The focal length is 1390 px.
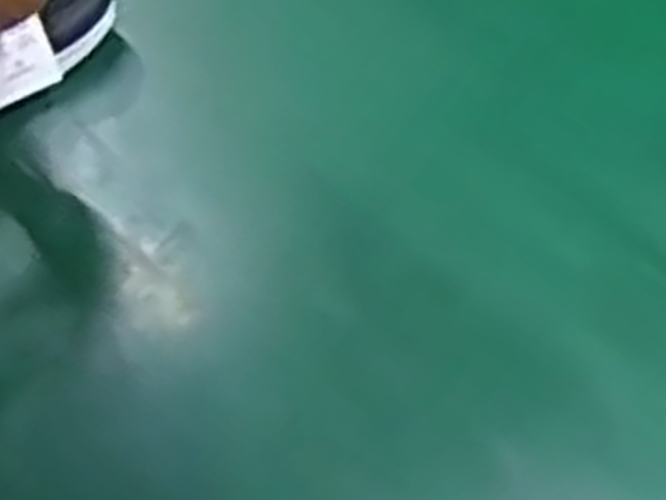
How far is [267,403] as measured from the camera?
667 mm

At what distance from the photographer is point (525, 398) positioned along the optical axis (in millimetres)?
667

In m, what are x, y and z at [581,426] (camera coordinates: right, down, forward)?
(0.113, 0.080, 0.660)

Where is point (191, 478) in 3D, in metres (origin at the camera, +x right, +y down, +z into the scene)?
(-0.066, 0.104, 0.640)

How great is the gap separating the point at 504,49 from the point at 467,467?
29.2cm

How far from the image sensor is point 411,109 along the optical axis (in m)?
0.80

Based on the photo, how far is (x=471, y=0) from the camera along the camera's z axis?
0.86 metres

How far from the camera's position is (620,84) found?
0.81 meters

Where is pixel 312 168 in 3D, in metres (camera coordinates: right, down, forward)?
(-0.012, -0.045, 0.773)

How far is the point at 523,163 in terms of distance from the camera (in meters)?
0.77

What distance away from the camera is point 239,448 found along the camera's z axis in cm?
65.1

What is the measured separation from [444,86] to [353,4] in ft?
0.31

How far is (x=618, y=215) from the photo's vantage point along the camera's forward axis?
2.451 ft

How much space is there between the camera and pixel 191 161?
78.2 centimetres
